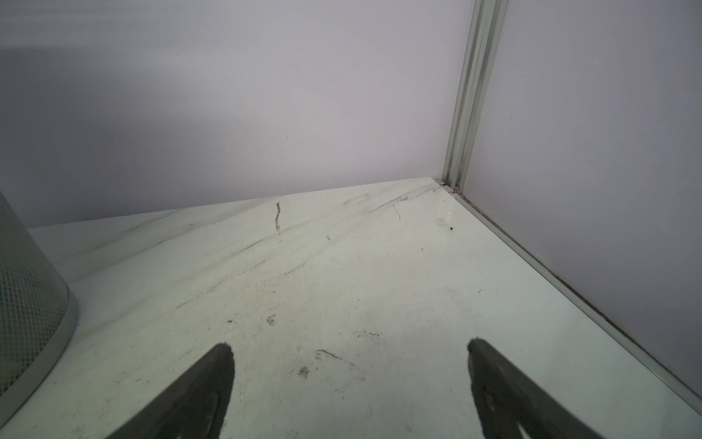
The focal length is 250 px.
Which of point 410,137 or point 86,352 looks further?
point 410,137

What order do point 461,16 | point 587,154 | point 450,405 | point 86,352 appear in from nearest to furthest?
point 450,405, point 86,352, point 587,154, point 461,16

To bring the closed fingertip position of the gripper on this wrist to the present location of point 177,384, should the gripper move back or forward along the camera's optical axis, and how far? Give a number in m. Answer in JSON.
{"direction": "back", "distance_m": 0.023}

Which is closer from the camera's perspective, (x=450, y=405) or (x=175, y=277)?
(x=450, y=405)

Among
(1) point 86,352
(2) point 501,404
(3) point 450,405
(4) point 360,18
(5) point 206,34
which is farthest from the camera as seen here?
(4) point 360,18

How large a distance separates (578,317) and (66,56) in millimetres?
602

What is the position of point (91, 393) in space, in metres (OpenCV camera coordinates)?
(-0.186, 0.123, 0.178)

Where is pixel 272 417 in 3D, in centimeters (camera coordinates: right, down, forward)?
(-5.1, 13.0, 16.6)

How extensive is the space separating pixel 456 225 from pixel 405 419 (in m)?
0.234

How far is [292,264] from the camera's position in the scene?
28.1cm

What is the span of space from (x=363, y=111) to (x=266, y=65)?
0.154 metres

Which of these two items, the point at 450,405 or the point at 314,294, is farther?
the point at 314,294

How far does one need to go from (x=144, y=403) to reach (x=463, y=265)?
30.1 centimetres

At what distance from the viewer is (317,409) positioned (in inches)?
6.66

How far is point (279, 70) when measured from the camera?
0.342 meters

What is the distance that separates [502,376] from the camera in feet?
0.238

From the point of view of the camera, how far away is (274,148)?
1.285 ft

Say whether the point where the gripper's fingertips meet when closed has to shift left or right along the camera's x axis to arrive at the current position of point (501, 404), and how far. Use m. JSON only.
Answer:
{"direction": "right", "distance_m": 0.048}

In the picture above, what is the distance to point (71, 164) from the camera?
1.108ft

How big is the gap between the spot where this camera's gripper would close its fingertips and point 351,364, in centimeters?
11.6

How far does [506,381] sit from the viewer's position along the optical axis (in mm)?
71

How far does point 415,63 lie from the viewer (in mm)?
380

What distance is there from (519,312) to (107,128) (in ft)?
1.729

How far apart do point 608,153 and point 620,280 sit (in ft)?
0.410

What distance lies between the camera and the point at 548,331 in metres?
0.212

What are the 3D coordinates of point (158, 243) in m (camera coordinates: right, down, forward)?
(-0.241, 0.037, 0.314)

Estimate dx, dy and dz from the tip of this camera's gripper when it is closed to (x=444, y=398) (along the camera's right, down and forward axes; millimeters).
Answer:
(70, 72, 79)
